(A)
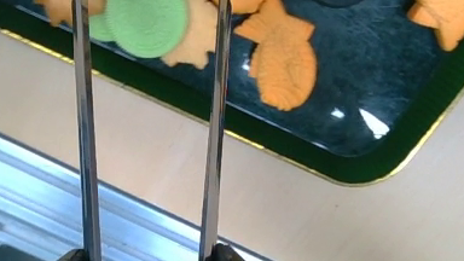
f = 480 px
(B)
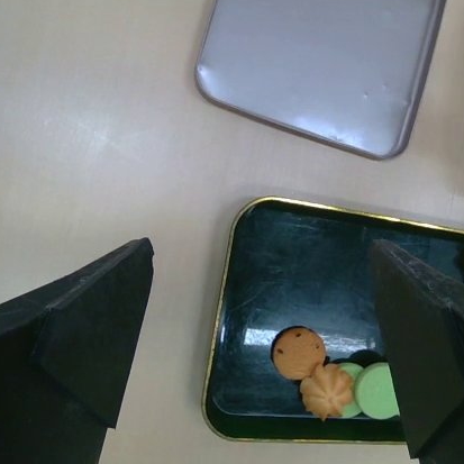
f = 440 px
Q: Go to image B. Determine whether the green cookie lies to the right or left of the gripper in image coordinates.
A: right
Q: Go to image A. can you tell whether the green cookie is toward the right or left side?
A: left
